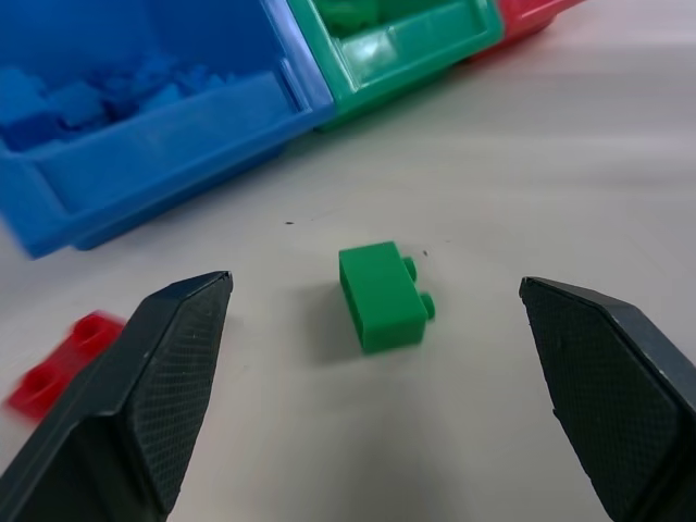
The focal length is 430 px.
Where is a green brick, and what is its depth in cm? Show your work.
Location: (381, 295)
Edges: (372, 245), (403, 346)
Size in pixels = sqrt((403 - 372)**2 + (346 - 245)**2) = 106 px
Real size ~ 3.3 cm
Distance = focal length * real size / size in pixels = 430 * 3.3 / 106 = 13.4 cm
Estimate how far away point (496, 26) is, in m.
0.224
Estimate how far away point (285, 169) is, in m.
0.197
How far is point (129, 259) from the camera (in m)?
0.161
